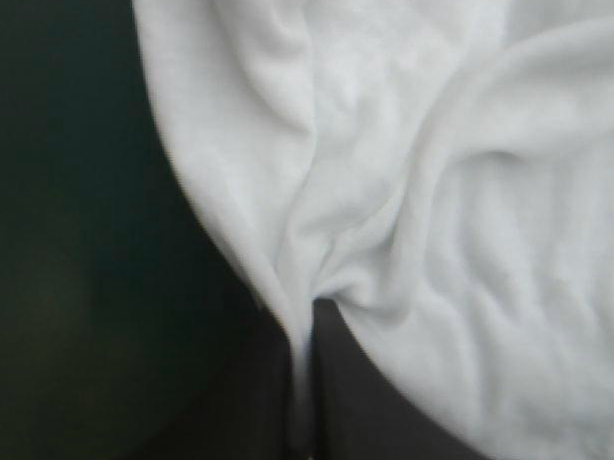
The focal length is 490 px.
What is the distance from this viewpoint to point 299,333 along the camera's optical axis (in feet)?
0.341

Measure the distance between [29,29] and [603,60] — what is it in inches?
5.70

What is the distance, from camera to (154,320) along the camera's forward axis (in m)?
0.134

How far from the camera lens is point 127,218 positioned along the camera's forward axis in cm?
12.8

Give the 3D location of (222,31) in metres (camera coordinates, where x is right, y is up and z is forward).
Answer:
(-0.020, 0.048, 0.117)

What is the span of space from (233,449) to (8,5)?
11.5 centimetres

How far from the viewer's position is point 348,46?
0.402 feet

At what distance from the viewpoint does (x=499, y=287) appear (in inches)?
5.49

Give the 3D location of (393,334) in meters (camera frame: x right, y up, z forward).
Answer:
(0.023, -0.028, 0.135)

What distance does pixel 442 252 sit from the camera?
137 millimetres

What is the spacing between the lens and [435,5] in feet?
0.406

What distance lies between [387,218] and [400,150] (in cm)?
1.8

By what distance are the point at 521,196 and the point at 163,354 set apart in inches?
4.21

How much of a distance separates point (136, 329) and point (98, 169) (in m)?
0.044

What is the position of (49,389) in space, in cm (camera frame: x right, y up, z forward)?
(-7.0, -4.3, 13.7)

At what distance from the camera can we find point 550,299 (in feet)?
0.464

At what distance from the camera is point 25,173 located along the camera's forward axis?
12.4cm

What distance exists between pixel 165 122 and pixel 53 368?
7.4cm
